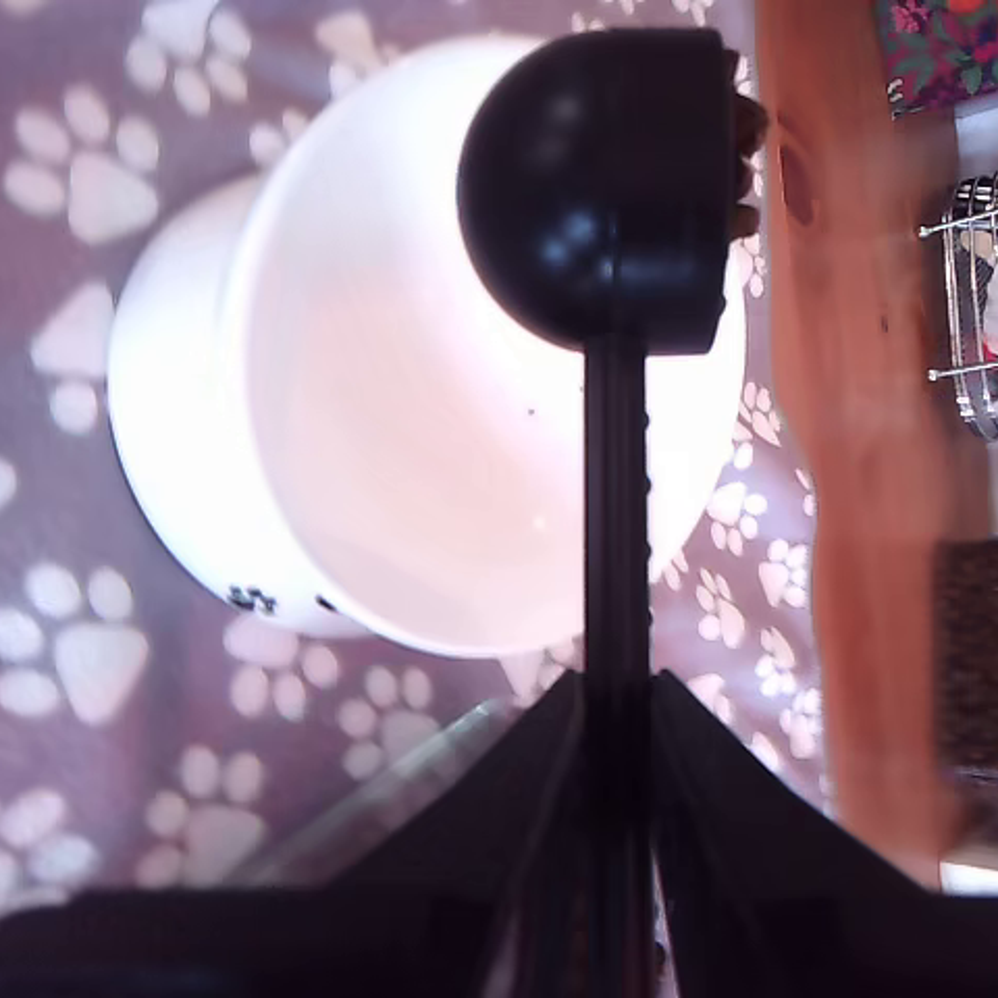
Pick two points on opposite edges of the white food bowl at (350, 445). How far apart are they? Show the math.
True span ≈ 9.7 cm
Edge pixels: (310, 127), (379, 632)
Span in the image = √((379 - 310)² + (632 - 127)²) = 510 px
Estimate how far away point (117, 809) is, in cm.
20.2
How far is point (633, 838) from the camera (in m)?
0.115
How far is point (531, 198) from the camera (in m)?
0.124
